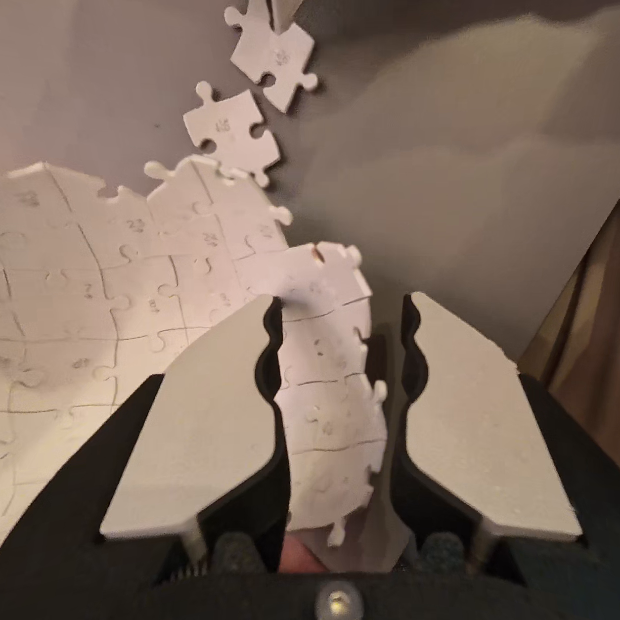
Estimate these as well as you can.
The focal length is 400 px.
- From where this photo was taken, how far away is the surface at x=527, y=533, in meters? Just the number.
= 0.056
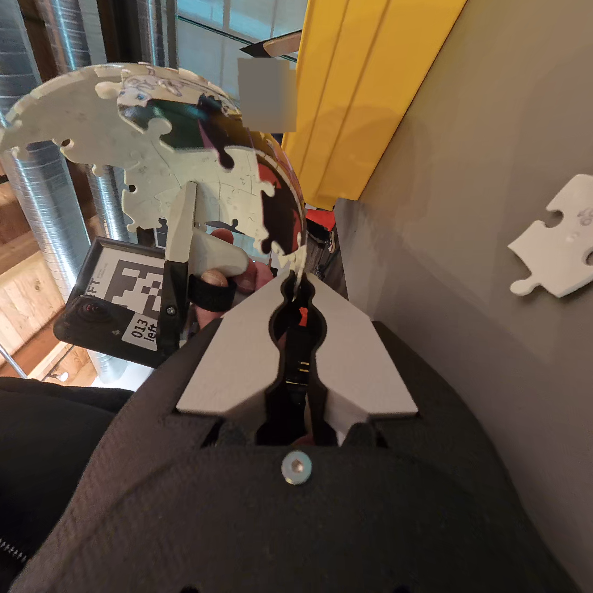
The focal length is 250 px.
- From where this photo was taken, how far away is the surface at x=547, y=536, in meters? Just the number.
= 0.066
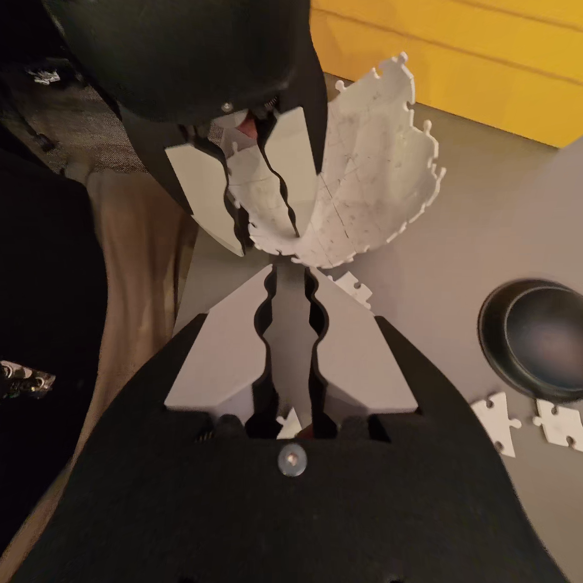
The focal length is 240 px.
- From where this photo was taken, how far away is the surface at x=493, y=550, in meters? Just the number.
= 0.039
